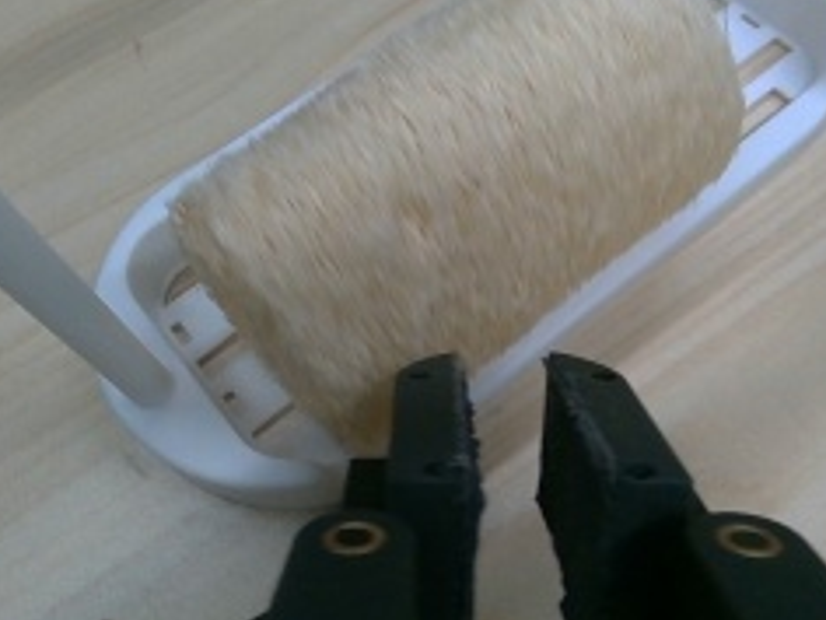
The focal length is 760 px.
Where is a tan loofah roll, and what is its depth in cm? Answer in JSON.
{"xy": [393, 232], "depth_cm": 10.6}
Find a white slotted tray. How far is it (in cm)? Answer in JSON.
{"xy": [229, 432], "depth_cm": 12.1}
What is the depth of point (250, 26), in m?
0.173
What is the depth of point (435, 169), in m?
0.105
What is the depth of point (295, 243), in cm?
10.4
